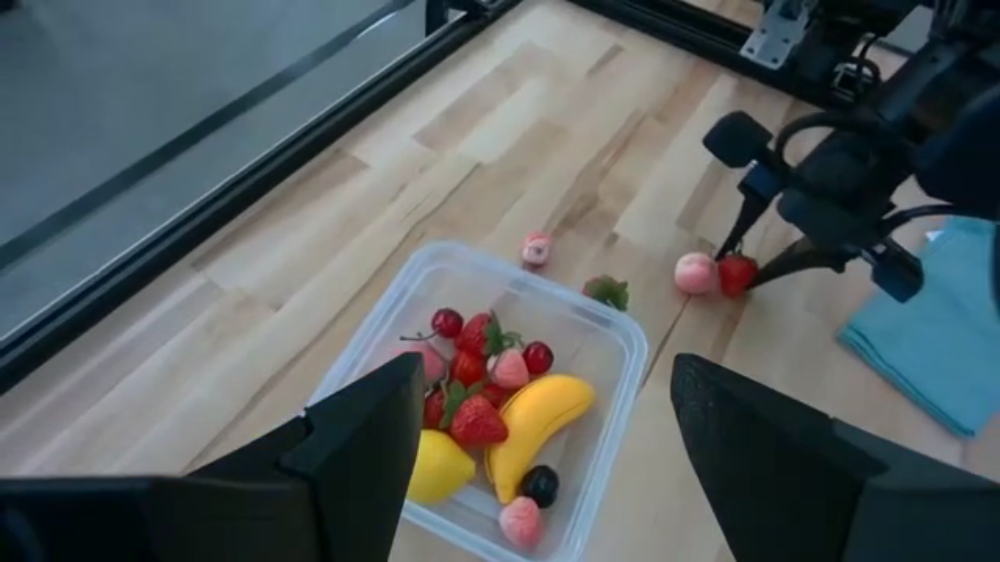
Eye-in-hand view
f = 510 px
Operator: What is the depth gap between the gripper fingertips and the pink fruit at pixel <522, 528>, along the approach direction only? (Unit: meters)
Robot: Approx. 0.155 meters.
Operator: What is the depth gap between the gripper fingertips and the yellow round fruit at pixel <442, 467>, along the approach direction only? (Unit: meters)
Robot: Approx. 0.173 meters.
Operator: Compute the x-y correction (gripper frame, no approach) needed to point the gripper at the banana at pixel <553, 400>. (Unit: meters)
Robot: Right 0.025 meters / down 0.149 meters.
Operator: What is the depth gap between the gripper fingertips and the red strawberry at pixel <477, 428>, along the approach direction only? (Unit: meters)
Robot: Approx. 0.201 meters.
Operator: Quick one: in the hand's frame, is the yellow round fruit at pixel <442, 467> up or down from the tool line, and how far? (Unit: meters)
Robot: Down 0.169 meters.
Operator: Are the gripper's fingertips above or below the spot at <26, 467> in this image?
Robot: Above.
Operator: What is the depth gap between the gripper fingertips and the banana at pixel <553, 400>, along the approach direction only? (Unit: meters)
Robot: Approx. 0.223 meters.
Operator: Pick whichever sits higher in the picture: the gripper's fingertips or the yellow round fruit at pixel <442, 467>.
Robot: The gripper's fingertips.
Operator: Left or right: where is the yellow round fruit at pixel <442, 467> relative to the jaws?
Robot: Left.
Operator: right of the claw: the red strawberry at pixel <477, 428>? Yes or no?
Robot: No.
